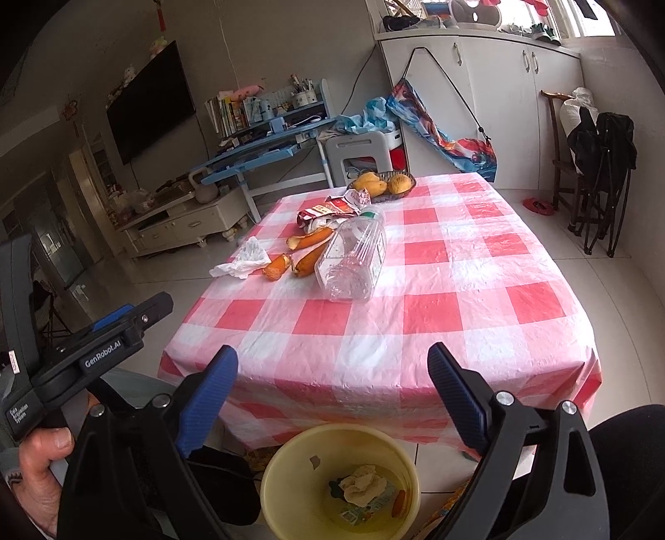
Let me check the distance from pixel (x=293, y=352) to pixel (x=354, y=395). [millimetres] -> Approx. 73 mm
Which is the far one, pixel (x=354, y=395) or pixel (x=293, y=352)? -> Pixel (x=293, y=352)
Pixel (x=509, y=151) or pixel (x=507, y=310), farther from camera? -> Pixel (x=509, y=151)
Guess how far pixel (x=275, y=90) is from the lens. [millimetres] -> Approx. 1253 mm
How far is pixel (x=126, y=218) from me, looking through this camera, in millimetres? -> Approx. 1857 mm
